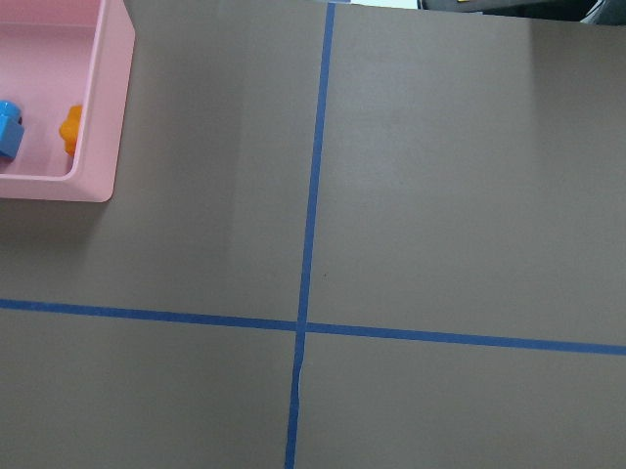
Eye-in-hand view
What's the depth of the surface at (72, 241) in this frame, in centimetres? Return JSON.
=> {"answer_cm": 49.2}
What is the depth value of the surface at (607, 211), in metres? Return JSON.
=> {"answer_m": 0.515}
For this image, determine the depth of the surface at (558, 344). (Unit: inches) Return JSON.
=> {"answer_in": 19.0}
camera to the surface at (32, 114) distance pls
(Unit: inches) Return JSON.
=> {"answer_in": 20.5}
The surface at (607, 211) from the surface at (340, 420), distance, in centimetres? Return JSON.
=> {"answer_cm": 38.0}
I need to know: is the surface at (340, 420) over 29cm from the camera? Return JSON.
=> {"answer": true}
